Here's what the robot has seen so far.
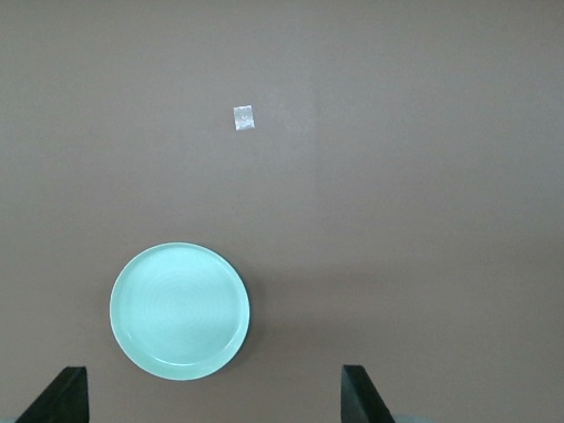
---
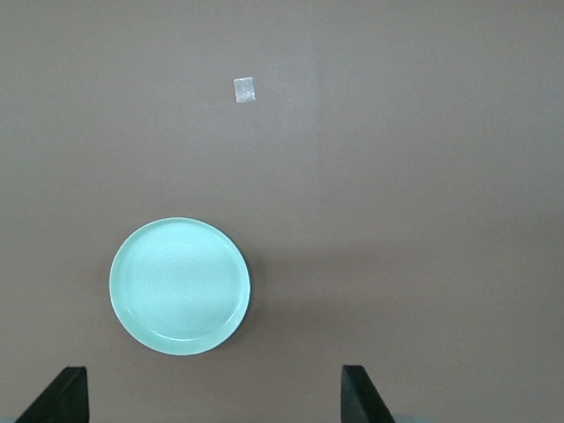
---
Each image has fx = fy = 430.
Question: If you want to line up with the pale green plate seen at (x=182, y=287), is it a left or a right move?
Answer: left

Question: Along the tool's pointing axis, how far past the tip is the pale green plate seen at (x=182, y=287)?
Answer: roughly 0.403m

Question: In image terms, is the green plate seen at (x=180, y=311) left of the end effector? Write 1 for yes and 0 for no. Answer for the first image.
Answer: 1

